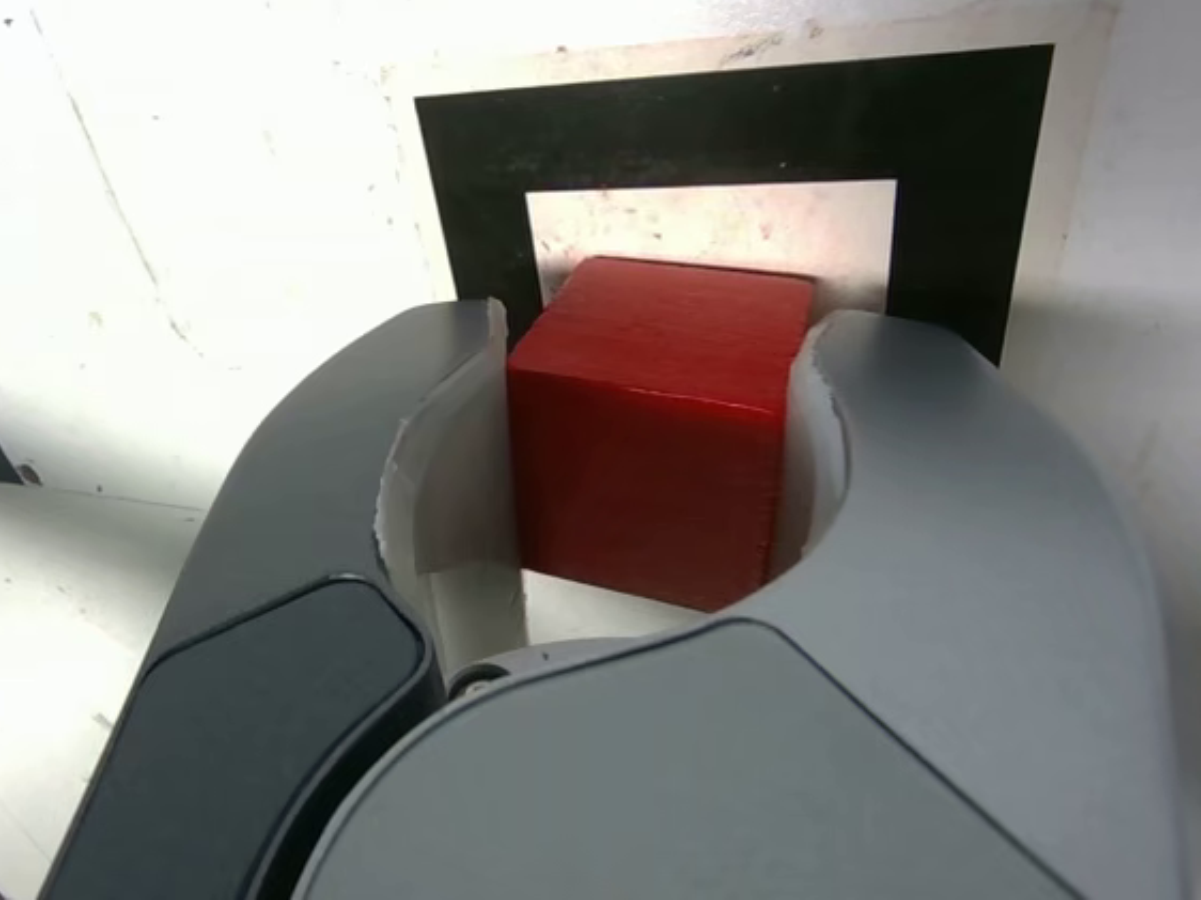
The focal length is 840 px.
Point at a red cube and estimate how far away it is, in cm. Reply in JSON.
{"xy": [648, 381], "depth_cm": 11.4}
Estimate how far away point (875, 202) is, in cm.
13.1
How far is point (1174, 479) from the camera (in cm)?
14.0
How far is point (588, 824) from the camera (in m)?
0.052
